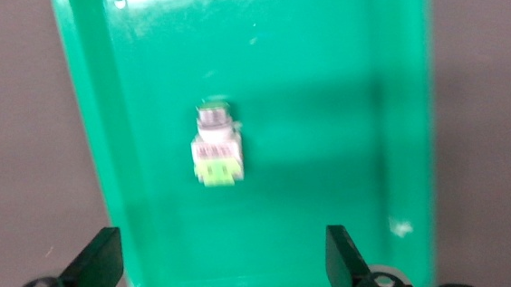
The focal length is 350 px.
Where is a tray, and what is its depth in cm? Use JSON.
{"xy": [317, 78], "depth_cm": 28.5}
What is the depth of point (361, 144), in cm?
29.7
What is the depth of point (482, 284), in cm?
32.9
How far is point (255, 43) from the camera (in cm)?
28.0
